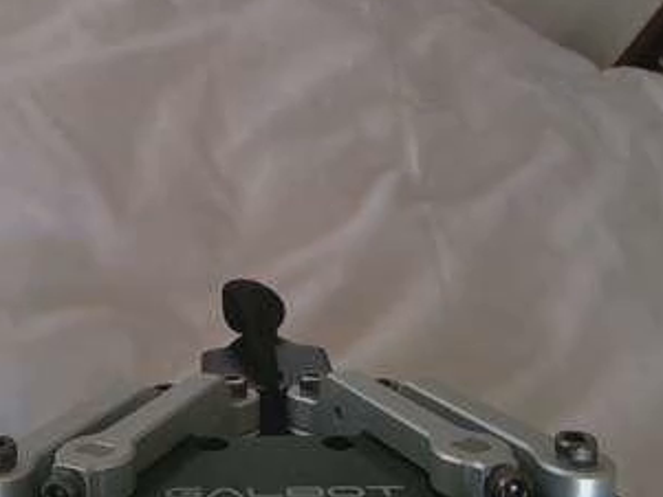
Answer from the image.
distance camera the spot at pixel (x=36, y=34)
Somewhere near 52.1 cm.
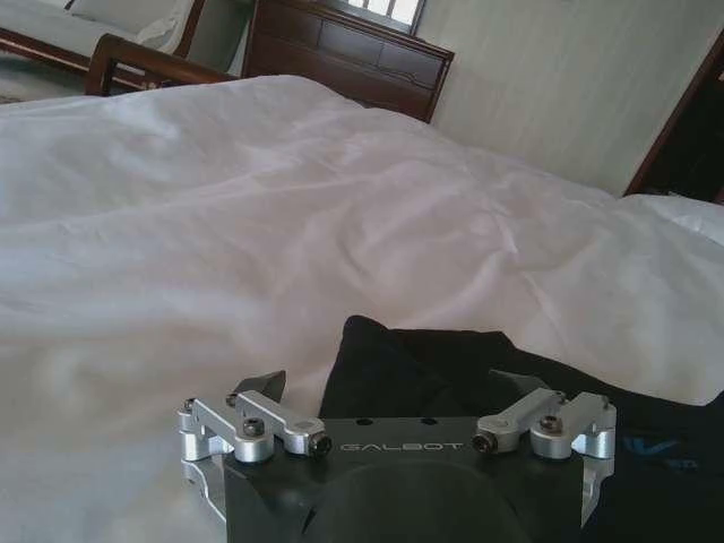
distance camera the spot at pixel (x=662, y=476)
Somewhere near 22.9 cm.
